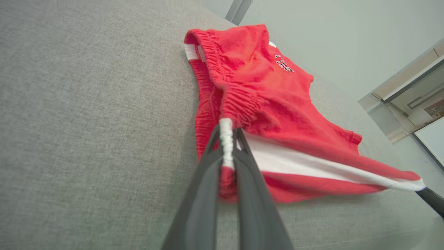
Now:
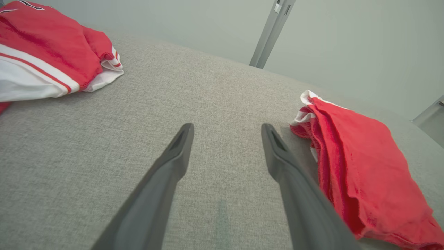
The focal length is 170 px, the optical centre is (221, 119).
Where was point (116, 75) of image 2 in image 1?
out of view
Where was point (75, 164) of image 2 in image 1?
[35, 36]
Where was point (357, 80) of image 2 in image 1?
[315, 58]
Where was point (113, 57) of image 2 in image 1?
out of view
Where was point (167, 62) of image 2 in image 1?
out of view
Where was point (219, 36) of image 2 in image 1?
out of view
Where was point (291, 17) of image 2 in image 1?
out of view
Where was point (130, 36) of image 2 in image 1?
out of view
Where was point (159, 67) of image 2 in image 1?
out of view
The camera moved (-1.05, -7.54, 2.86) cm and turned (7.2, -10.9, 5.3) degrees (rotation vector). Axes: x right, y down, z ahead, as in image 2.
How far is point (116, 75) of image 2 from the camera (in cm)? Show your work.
Match in image 1: out of view, so can't triangulate
Depth: about 22.2 cm
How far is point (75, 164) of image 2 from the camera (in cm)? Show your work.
Match in image 1: (35, 36)
Lens distortion: too large to triangulate
Depth: about 13.8 cm
